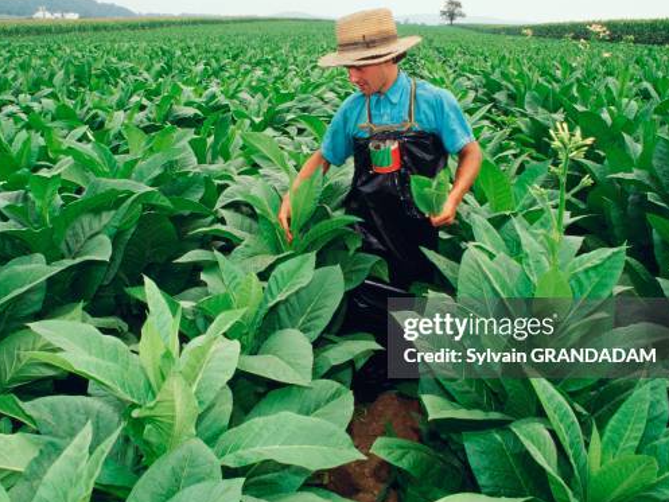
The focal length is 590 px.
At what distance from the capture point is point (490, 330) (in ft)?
6.49

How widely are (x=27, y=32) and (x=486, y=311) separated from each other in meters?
55.2

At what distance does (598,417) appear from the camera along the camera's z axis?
73.1 inches

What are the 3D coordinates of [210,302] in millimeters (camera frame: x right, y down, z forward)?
(-407, 168, 1933)

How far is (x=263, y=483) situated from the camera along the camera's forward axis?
1.56 m

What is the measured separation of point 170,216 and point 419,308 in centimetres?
130

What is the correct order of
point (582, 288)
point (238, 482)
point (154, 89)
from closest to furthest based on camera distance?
point (238, 482) → point (582, 288) → point (154, 89)

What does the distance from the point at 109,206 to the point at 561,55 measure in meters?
13.6

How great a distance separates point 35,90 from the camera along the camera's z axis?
7703mm

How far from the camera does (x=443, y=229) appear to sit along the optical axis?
306 centimetres

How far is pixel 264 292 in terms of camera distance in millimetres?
2144

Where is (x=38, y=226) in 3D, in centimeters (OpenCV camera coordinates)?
(-124, -10, 244)

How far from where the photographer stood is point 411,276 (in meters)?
3.20

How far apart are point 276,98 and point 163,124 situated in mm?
1223

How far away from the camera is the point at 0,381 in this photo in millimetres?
1867

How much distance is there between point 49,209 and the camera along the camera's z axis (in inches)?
98.3

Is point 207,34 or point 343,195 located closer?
point 343,195

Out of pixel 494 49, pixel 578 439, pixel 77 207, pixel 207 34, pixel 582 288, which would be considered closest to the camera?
pixel 578 439

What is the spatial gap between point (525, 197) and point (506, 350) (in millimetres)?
1296

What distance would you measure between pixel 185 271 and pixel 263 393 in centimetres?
100

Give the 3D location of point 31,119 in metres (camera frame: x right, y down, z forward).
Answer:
(-2.16, -0.94, 4.15)

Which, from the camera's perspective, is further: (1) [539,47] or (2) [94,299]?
(1) [539,47]

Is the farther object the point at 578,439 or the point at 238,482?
the point at 578,439
